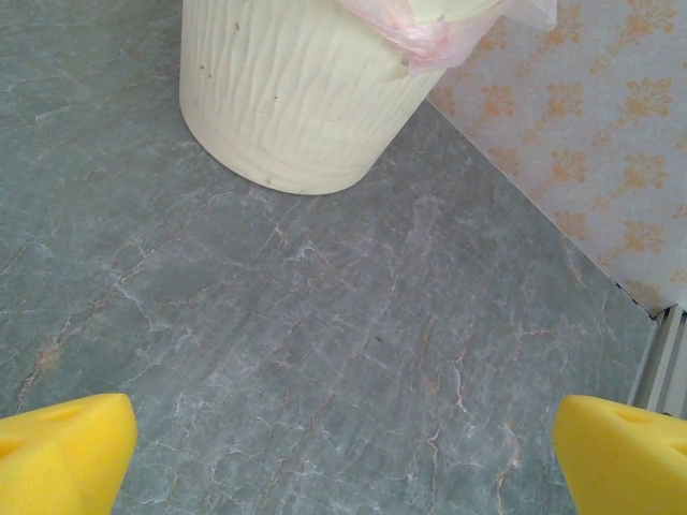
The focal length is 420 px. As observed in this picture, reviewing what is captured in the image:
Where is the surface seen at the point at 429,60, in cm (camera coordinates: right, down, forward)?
(6.5, -14.0, 29.8)

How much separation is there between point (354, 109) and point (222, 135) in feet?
0.398

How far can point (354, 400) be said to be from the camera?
32.5cm

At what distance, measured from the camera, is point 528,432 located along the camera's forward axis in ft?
1.221

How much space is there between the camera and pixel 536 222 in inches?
22.06

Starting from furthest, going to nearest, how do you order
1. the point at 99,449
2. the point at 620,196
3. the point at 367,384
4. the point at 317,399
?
the point at 620,196
the point at 367,384
the point at 317,399
the point at 99,449

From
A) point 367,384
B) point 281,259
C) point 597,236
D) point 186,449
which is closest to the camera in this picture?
point 186,449

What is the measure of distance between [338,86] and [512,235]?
323 millimetres

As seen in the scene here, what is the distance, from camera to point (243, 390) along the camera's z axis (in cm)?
29.6

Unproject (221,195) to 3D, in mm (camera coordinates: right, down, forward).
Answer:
(-105, -56, 379)

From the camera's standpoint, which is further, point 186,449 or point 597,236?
point 597,236

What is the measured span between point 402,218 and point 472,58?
13.32 inches

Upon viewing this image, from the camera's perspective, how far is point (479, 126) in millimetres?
670

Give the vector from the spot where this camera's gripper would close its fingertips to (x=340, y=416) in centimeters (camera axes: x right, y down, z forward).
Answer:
(0.1, 8.3, 22.0)

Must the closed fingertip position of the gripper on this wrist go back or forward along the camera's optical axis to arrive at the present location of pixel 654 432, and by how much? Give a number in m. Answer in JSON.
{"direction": "back", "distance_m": 0.022}

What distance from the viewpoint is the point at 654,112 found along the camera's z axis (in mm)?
515

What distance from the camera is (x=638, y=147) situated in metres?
0.541

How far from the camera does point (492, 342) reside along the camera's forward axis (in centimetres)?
41.3

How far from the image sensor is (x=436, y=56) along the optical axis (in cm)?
29.6

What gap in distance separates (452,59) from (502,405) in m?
0.294

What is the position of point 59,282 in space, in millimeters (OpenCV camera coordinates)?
(-190, 17, 285)

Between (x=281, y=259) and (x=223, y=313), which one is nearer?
(x=223, y=313)

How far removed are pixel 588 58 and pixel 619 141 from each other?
0.115 m

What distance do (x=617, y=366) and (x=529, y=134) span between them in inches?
13.51

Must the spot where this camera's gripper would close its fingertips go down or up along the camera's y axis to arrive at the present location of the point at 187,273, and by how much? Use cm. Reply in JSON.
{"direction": "up", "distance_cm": 2.3}

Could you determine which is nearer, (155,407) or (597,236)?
(155,407)

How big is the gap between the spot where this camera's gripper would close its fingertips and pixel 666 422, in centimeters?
6.1
